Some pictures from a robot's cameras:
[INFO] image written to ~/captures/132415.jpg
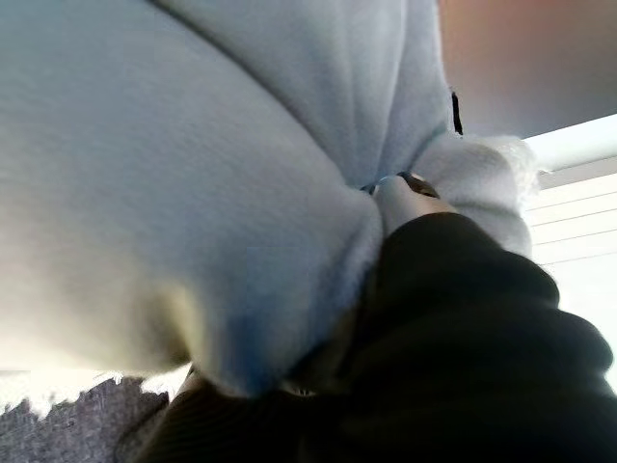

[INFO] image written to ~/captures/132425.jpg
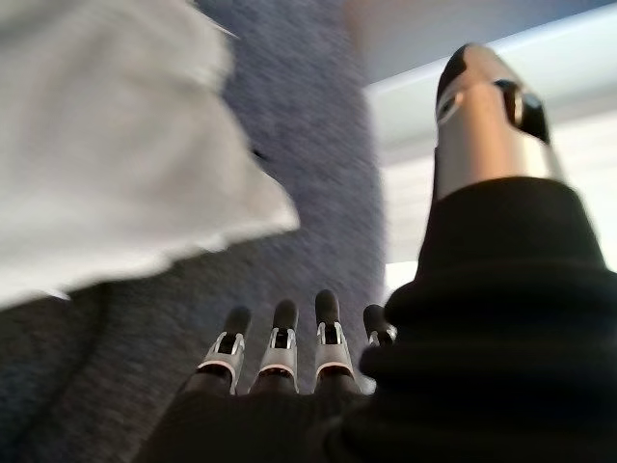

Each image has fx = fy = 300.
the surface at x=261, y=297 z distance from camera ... 32 cm
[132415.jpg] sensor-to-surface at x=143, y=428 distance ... 38 cm
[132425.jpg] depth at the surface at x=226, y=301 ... 32 cm
